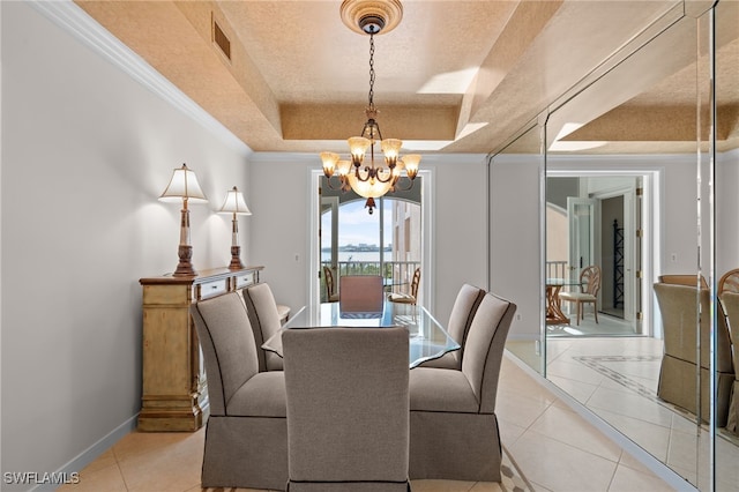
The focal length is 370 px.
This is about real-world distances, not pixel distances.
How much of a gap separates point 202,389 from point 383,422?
6.40 feet

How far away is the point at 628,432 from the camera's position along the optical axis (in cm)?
237

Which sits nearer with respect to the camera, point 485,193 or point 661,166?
point 661,166

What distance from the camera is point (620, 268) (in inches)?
101

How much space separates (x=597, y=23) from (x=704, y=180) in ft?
3.33

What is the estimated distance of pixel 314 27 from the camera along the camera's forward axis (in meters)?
2.65

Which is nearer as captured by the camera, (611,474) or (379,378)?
(379,378)

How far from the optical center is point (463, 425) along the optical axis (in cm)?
199

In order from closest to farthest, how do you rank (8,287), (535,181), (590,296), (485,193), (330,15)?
(8,287)
(330,15)
(590,296)
(535,181)
(485,193)

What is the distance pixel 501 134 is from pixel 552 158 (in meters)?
0.95

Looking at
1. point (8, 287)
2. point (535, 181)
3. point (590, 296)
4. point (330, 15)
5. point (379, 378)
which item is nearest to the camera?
point (379, 378)

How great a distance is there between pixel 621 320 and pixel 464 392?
1344 millimetres

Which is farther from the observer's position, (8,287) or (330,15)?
(330,15)

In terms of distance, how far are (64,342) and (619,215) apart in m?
3.57

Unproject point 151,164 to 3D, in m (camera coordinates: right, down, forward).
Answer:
(-1.64, -0.61, 2.79)

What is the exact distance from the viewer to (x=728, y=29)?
68.0 inches

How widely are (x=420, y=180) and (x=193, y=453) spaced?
4364 mm

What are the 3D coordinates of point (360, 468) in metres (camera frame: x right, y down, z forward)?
(-0.03, 0.89, 1.48)

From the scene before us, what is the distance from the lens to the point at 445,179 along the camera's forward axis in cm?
513

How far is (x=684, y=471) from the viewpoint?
1.94 meters

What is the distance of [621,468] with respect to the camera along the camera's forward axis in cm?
217

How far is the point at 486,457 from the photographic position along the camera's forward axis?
200 cm

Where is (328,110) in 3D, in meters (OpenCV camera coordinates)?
(-0.48, -1.57, 4.30)
